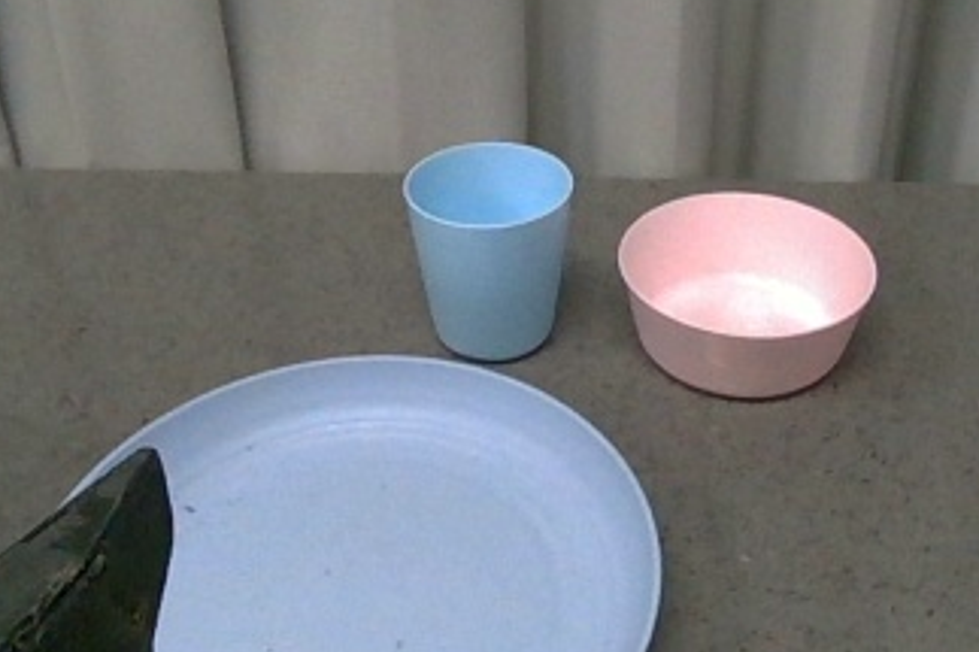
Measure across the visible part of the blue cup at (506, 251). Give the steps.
Real size ≈ 6.7 cm
Edge pixels: (416, 251), (565, 251)
Size in the image = 565 - 416 = 149 px
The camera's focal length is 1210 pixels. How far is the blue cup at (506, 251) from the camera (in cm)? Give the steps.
Depth = focal length · real size / size in the image = 1210 · 6.7 / 149 = 54.4 cm
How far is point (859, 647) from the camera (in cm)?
42.6
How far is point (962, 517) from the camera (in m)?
0.479
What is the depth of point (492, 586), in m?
0.443
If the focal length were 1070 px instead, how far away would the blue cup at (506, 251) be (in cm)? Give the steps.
Depth = focal length · real size / size in the image = 1070 · 6.7 / 149 = 48.1 cm
